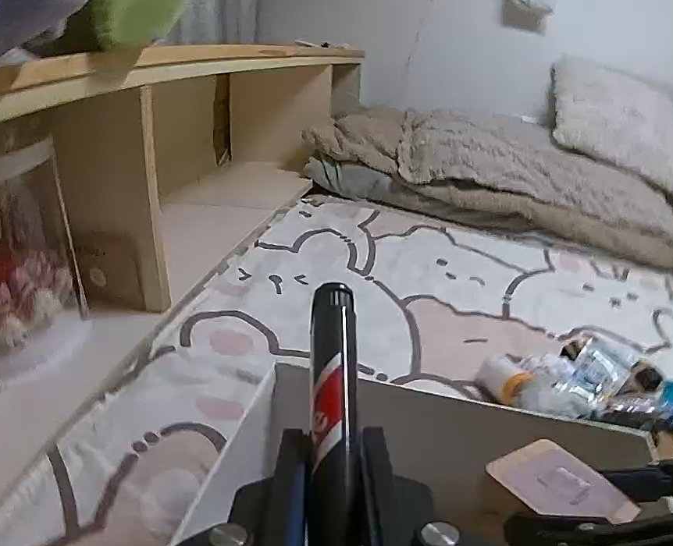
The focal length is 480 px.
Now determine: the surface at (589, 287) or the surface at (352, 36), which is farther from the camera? The surface at (352, 36)
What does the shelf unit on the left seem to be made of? It seems to be made of wood.
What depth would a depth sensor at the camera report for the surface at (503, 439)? 28.6 cm
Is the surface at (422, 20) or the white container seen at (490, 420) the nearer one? The white container seen at (490, 420)
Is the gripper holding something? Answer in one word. Yes
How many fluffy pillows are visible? Just one
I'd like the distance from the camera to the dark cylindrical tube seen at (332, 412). 10.7 cm
